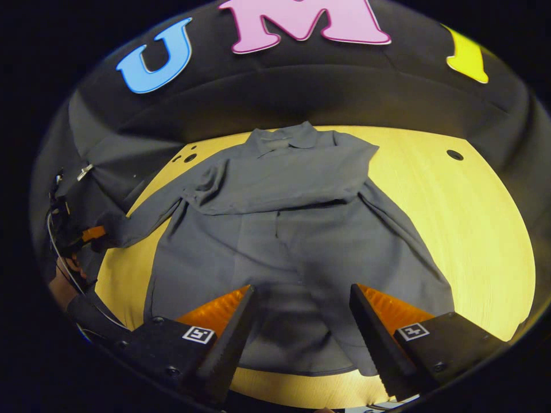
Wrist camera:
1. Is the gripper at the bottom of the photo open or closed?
The gripper is open, with a gap between its two fingers.
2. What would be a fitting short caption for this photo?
Dark shirt spread on a table
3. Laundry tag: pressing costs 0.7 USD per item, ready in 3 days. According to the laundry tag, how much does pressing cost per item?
0.7 USD
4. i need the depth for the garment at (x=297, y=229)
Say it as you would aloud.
two hundred eighty-nine millimetres
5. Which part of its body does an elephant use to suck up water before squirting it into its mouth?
An elephant uses its trunk to suck up water.
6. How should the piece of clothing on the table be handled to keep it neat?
Grip it gently by the edges and smooth out wrinkles before folding it.
